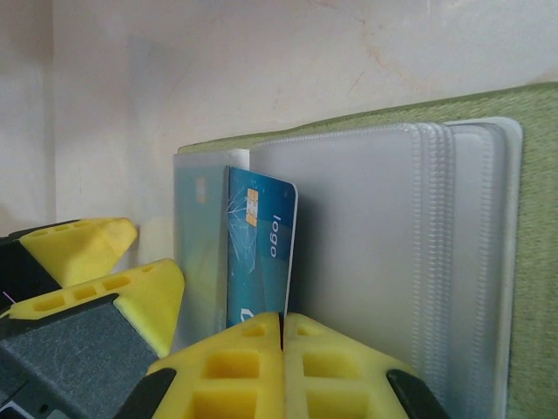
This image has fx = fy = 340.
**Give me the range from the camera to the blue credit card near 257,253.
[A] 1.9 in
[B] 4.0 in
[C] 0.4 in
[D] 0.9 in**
[B] 4.0 in

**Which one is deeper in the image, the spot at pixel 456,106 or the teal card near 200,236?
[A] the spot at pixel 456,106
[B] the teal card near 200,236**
[B] the teal card near 200,236

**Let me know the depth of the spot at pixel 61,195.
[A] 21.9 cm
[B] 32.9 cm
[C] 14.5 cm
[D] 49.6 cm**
[D] 49.6 cm

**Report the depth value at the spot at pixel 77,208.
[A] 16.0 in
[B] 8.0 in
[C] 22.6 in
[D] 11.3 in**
[A] 16.0 in

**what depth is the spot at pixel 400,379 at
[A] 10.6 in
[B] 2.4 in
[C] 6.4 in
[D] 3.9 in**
[B] 2.4 in

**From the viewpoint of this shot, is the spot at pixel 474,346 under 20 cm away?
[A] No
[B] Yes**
[B] Yes

